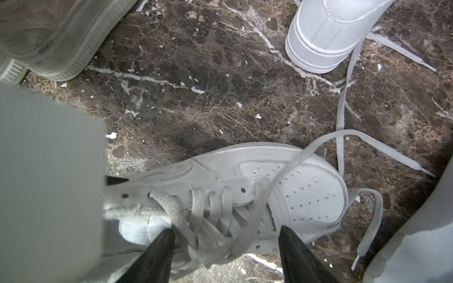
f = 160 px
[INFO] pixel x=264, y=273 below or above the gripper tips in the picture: below
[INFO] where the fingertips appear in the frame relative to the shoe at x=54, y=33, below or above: below
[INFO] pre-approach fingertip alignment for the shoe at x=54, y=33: 8 in left and 4 in up
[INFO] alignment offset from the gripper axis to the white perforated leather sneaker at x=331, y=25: 4 in right and 4 in up
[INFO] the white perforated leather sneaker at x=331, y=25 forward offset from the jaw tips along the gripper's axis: 4 in
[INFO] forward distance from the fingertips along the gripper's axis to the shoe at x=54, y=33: 6 in
